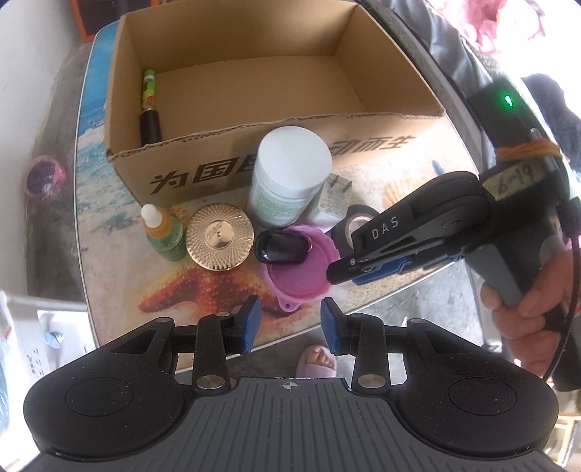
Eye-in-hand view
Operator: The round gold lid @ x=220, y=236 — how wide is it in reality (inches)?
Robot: 2.2
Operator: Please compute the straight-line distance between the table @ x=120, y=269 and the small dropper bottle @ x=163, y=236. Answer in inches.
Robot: 3.6
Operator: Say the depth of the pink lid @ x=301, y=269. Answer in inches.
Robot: 10.0
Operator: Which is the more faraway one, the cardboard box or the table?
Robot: cardboard box
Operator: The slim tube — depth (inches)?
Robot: 10.2
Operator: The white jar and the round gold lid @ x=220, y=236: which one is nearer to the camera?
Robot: white jar
